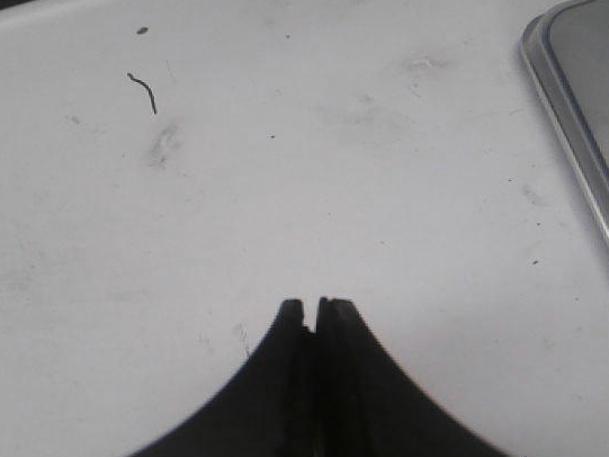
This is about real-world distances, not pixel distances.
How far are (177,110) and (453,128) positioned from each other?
0.575 ft

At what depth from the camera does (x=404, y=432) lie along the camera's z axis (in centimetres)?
7.1

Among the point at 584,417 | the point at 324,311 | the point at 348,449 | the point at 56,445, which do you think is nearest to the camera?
the point at 348,449

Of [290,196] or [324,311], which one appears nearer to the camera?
[324,311]

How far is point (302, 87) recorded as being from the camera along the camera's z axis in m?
0.354

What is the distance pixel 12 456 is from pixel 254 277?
6.33 inches

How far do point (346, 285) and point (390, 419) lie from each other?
0.801 feet

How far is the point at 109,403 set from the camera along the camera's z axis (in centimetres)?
31.2

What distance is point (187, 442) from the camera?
0.222 ft

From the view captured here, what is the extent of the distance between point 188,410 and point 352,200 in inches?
5.90

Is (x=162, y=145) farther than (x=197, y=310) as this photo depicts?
Yes

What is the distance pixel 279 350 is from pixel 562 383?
0.814 feet

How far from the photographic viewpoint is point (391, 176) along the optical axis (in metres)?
0.333

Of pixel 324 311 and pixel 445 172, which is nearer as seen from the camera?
pixel 324 311

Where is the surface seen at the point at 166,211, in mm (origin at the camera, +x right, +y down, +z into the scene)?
(-84, -11, 339)

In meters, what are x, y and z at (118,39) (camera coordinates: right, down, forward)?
(-0.125, -0.127, 0.374)

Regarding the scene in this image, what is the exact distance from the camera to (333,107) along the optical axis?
348 mm

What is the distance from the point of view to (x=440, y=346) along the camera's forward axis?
30.5cm

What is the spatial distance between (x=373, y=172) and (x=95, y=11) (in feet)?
0.730

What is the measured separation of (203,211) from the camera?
0.337 metres

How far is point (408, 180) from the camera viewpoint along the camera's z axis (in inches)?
13.03

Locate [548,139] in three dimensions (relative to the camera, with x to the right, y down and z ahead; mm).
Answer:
(147, -54, 330)

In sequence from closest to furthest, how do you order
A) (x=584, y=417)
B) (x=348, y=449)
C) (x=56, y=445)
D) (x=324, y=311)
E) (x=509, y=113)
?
(x=348, y=449) < (x=324, y=311) < (x=584, y=417) < (x=56, y=445) < (x=509, y=113)
